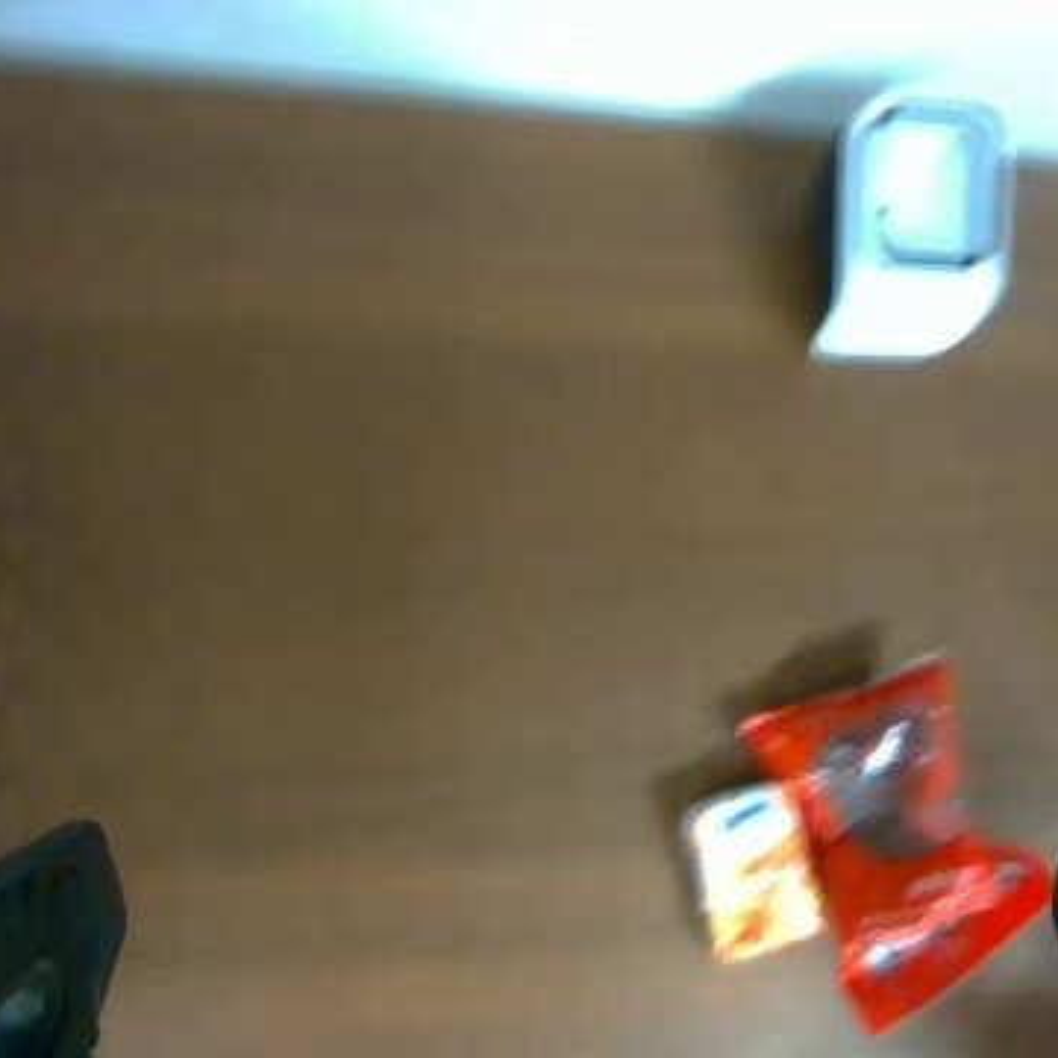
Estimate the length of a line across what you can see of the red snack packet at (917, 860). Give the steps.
Real span ≈ 14.3 cm
Opposite edges: (848, 692), (963, 972)
Span in the image = sqrt((963 - 848)^2 + (972 - 692)^2) = 303 px
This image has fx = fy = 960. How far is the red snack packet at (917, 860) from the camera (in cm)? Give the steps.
Distance = focal length * real span / span in the image = 960 * 14.3 / 303 = 45.3 cm
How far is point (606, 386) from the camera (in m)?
0.544
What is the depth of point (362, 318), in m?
0.528
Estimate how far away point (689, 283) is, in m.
0.568
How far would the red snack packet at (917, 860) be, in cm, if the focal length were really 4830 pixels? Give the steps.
Distance = focal length * real span / span in the image = 4830 * 14.3 / 303 = 228.0 cm
